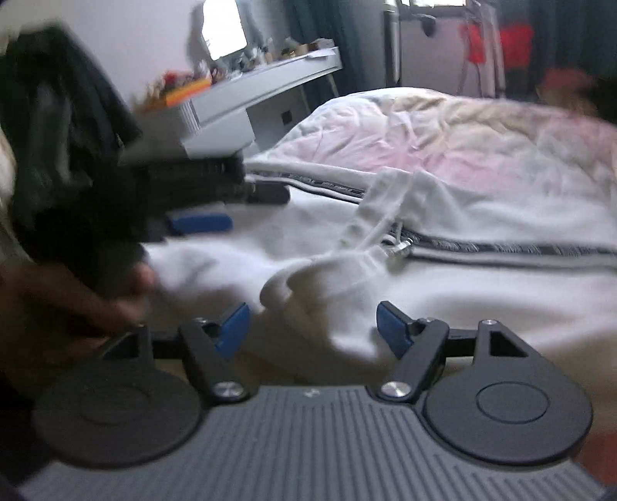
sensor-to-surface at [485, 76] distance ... 117.1 cm
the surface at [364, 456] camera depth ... 3.9 cm
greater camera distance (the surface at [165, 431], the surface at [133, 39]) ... The surface at [133, 39]
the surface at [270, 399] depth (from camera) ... 5.5 cm
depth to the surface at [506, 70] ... 108.9 cm
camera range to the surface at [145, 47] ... 120.0 cm
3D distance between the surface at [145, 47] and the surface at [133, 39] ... 10.5 cm
